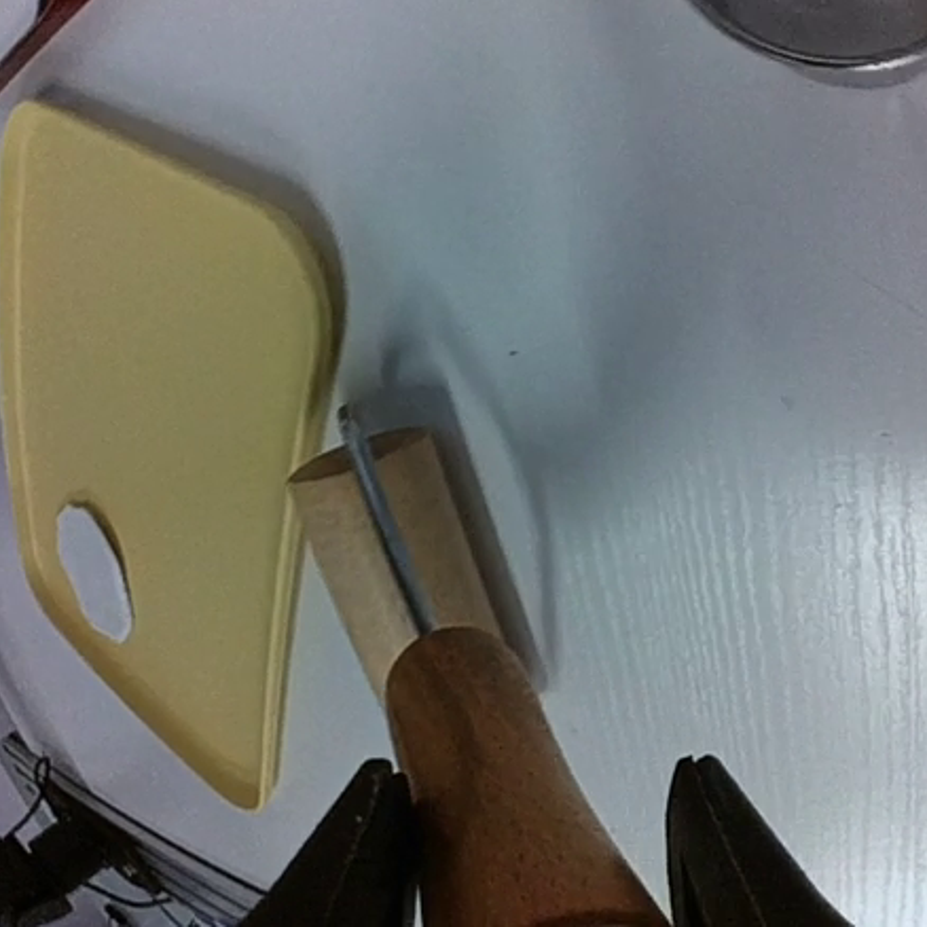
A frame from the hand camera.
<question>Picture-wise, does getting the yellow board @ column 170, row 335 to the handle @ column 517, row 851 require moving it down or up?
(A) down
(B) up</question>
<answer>A</answer>
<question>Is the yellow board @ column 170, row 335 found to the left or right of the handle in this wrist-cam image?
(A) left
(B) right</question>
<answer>A</answer>
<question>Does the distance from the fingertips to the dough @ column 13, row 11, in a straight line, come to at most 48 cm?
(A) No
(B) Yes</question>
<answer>B</answer>
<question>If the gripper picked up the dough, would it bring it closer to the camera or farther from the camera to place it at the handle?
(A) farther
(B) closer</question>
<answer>B</answer>
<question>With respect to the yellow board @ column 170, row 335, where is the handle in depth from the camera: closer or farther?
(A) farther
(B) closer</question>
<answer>B</answer>
